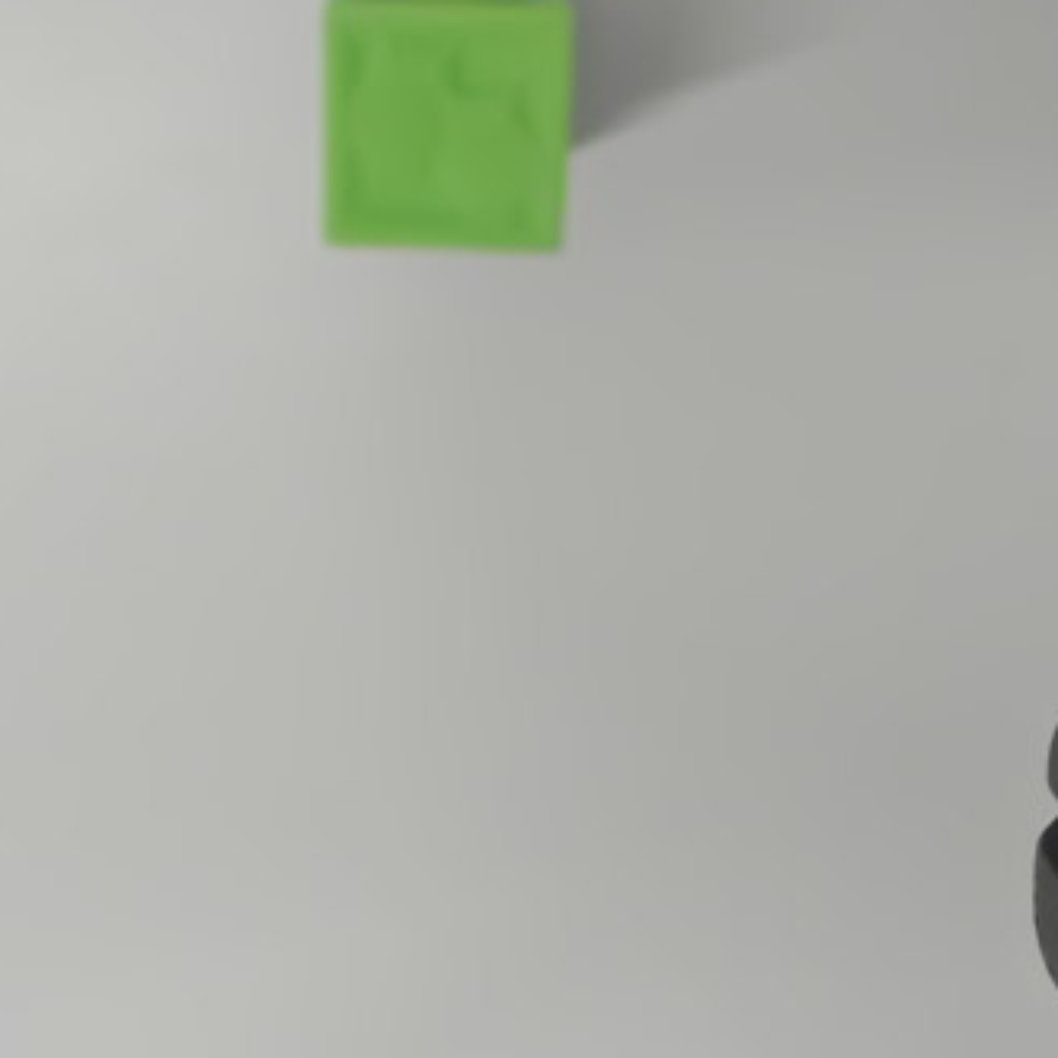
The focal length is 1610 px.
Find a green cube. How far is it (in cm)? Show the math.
Pixel: (452, 68)
Endpoints: (327, 111), (570, 111)
Apparent size = 570 - 327 = 243 px
True size ~ 5.3 cm
Distance = focal length * true size / apparent size = 1610 * 5.3 / 243 = 35.1 cm
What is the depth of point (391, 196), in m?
0.359
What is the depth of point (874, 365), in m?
0.477
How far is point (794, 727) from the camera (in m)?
0.512
